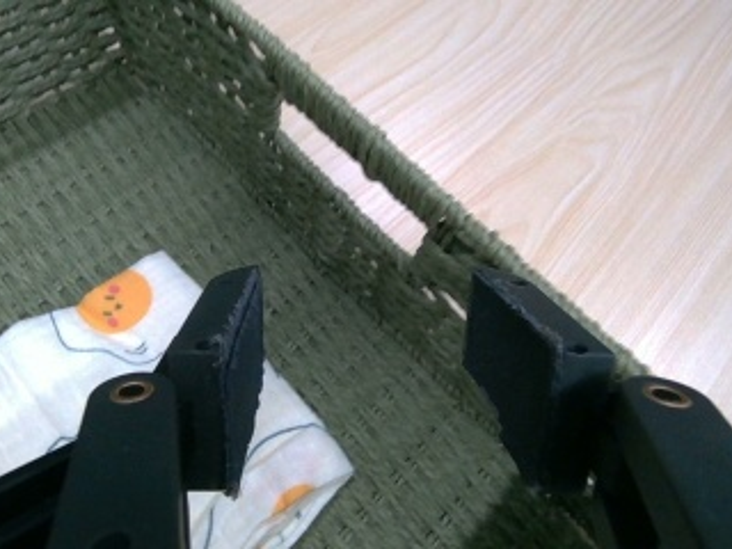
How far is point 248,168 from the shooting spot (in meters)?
0.26

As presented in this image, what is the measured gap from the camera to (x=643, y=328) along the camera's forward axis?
0.956 feet

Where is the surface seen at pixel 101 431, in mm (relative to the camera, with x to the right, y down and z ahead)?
(-32, 19, 58)

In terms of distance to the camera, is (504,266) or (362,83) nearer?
(504,266)

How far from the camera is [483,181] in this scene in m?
0.32

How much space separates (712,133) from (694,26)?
4.55 inches

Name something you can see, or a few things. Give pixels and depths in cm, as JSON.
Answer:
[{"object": "cloth", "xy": [10, 387], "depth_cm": 19.6}, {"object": "basket wall", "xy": [341, 195], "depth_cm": 20.8}]

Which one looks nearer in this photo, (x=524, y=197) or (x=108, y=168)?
(x=108, y=168)

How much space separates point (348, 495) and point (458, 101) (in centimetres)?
25.6

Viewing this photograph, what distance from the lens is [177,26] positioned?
21.4cm

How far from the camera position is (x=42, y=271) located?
9.44 inches

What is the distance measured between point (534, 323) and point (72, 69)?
0.31 meters

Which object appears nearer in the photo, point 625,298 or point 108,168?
point 108,168

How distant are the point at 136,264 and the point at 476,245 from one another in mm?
172

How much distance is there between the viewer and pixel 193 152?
283 millimetres

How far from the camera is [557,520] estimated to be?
0.24m

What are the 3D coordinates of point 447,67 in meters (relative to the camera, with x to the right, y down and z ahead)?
(0.056, -0.145, 0.353)

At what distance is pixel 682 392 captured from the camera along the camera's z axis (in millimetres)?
72
